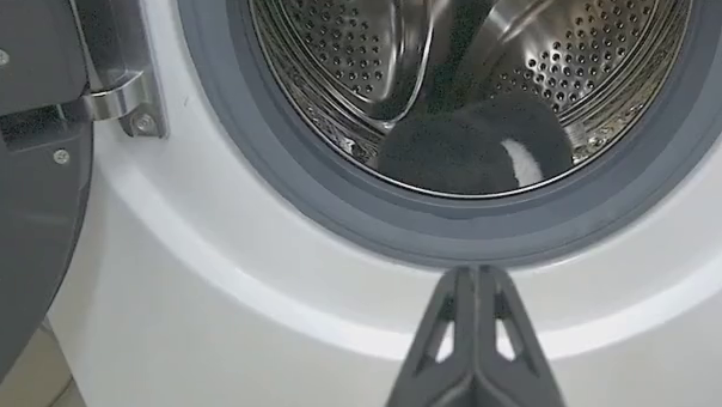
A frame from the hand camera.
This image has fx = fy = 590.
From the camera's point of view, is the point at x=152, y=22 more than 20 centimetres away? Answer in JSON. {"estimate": true}
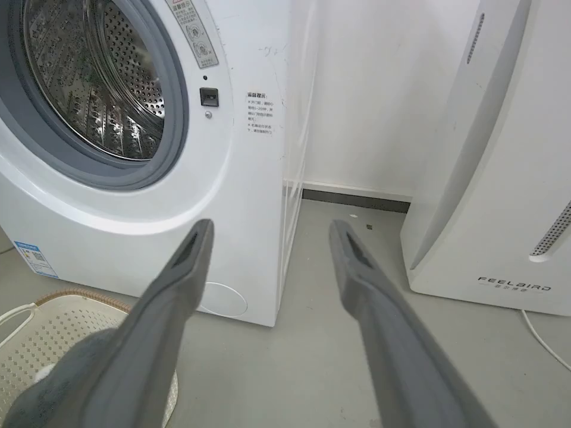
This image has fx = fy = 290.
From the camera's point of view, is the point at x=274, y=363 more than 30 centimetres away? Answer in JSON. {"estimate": true}
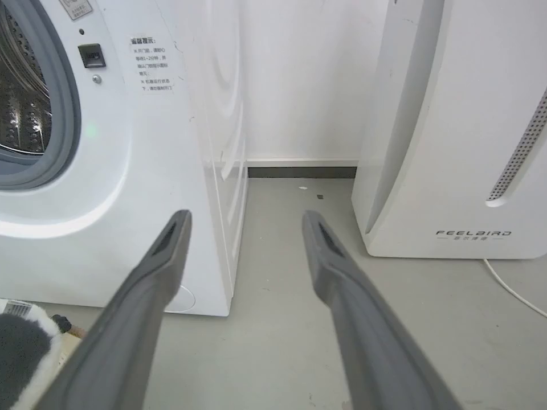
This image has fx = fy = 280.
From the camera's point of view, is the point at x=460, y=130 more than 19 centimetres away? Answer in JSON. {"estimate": true}
